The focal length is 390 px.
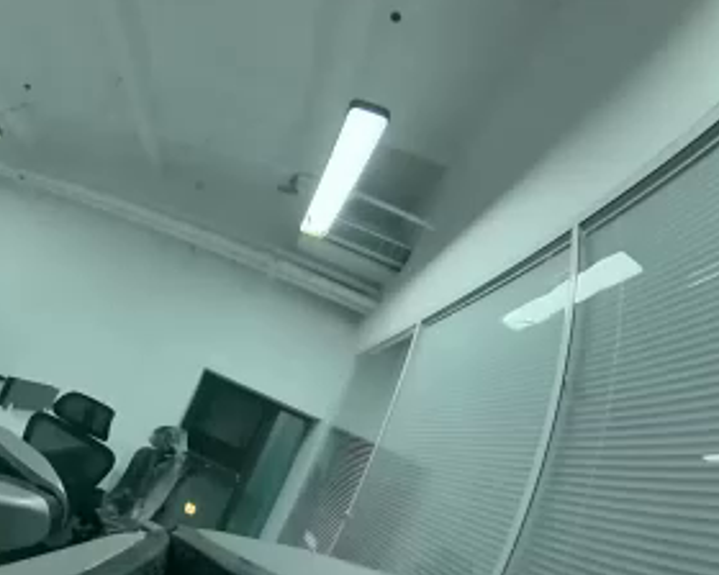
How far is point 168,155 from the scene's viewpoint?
3420mm

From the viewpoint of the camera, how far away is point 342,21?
2.449 metres

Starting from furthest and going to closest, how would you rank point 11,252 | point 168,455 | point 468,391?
point 11,252
point 168,455
point 468,391

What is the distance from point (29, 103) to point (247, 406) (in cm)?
386.3

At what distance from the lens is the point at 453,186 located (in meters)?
3.225

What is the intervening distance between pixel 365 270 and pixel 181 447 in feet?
7.686

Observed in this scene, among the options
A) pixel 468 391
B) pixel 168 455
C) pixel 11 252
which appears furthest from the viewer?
pixel 11 252

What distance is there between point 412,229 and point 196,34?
2.351m

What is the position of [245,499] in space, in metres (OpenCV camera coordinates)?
(-0.981, 2.087, 3.392)

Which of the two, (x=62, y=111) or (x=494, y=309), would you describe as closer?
(x=494, y=309)

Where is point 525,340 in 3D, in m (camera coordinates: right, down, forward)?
(0.650, 0.188, 1.611)

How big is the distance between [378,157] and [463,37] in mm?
1169

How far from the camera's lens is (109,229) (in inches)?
137.28

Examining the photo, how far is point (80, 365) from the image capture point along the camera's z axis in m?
2.995

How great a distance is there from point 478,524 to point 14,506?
1487 millimetres

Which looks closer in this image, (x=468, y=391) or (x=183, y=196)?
(x=468, y=391)

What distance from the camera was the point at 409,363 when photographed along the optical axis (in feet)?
8.516

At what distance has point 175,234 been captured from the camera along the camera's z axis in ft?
11.777

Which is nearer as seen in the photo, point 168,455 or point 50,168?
point 168,455

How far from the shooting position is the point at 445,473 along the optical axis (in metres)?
1.638

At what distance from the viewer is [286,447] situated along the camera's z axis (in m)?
3.686

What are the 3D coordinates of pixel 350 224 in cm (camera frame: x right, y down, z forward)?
(-6.7, -54.6, 355.6)

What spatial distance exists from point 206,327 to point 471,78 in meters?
3.034
